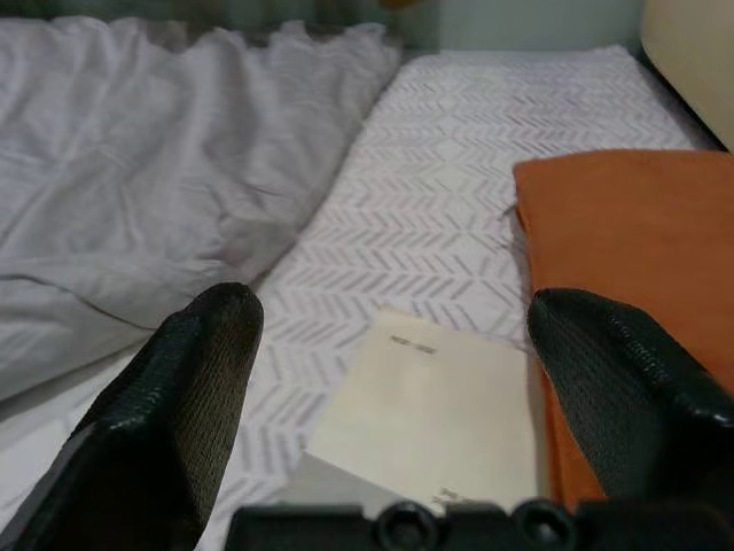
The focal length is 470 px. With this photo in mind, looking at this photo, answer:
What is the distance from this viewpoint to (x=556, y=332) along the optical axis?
0.092 meters

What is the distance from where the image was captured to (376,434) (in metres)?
0.326

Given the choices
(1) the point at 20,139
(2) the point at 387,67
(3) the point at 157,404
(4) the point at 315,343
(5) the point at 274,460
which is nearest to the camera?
(3) the point at 157,404

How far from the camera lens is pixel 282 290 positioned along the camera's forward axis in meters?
0.438

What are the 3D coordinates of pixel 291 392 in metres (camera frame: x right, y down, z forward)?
(-0.058, 0.092, 0.355)

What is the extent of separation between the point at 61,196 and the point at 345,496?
0.443m

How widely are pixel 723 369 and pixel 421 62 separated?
74.5 cm

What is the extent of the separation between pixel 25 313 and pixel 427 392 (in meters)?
0.304

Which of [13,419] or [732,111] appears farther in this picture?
[732,111]

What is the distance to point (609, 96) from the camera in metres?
0.700

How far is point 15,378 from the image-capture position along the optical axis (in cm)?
33.5

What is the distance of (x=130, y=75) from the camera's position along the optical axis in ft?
2.566

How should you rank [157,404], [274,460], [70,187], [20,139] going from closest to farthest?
[157,404] < [274,460] < [70,187] < [20,139]

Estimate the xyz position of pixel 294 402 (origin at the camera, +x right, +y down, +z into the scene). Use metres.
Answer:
(-0.055, 0.098, 0.349)

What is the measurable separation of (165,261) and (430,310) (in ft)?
0.759

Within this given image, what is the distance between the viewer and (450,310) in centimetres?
41.0

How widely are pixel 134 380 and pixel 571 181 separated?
15.83 inches

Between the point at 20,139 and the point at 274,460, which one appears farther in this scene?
the point at 20,139

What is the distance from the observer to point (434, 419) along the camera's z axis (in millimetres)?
333

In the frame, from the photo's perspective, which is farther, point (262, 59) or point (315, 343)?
point (262, 59)

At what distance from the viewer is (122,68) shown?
80.0cm

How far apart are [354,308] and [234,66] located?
22.44 inches

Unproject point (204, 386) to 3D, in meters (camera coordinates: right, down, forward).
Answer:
(-0.024, 0.017, 0.069)
